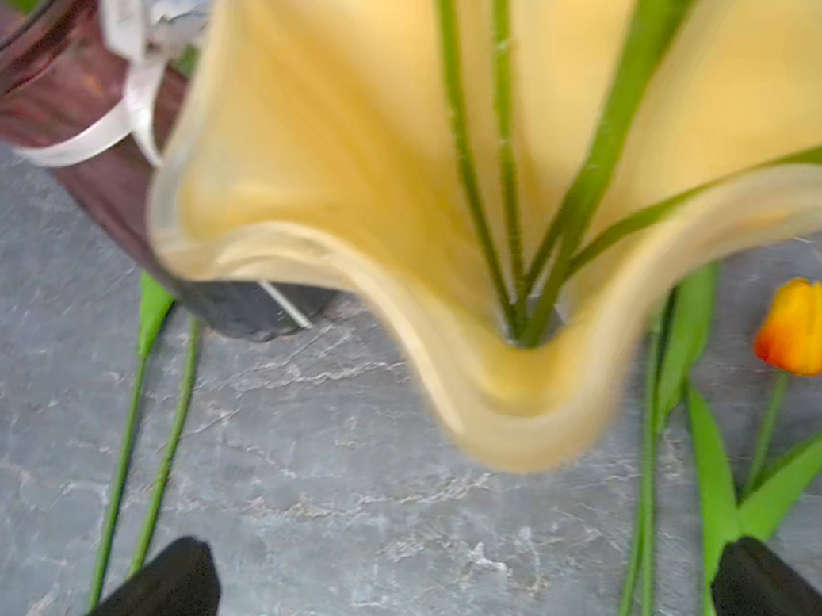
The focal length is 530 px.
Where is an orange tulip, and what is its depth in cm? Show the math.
Position in the image: (796, 327)
Endpoints: (787, 372), (811, 281)
Apparent size = sqrt((811 - 787)^2 + (372 - 281)^2) = 94 px
Real size ≈ 4.3 cm
Depth = focal length * real size / apparent size = 530 * 4.3 / 94 = 24.2 cm
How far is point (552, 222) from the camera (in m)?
0.217
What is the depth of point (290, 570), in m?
0.283
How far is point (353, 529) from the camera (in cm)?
28.6
